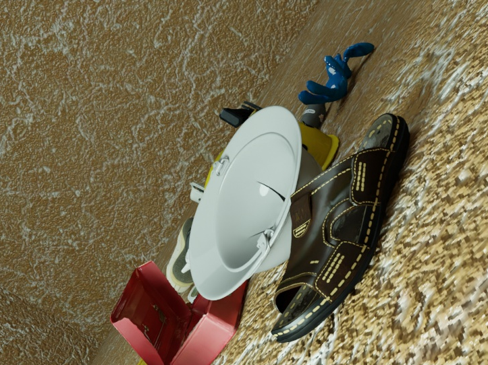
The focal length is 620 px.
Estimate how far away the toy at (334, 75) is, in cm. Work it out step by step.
Opposite edges: (358, 42), (313, 104)
Real span across the line of sight ≈ 13.2 cm
Apparent span = √((358 − 313)² + (104 − 42)²) = 77 px
Depth = focal length × real span / apparent span = 620 × 13.2 / 77 = 106.3 cm
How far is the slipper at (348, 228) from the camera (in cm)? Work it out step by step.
Opposite edges: (381, 115), (310, 330)
Real span across the line of sight ≈ 22.1 cm
Apparent span = √((381 − 310)² + (330 − 115)²) = 226 px
Depth = focal length × real span / apparent span = 620 × 22.1 / 226 = 60.6 cm
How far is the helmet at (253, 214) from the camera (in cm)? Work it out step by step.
Opposite edges: (286, 108), (215, 300)
Real span across the line of sight ≈ 26.6 cm
Apparent span = √((286 − 215)² + (300 − 108)²) = 205 px
Depth = focal length × real span / apparent span = 620 × 26.6 / 205 = 80.4 cm
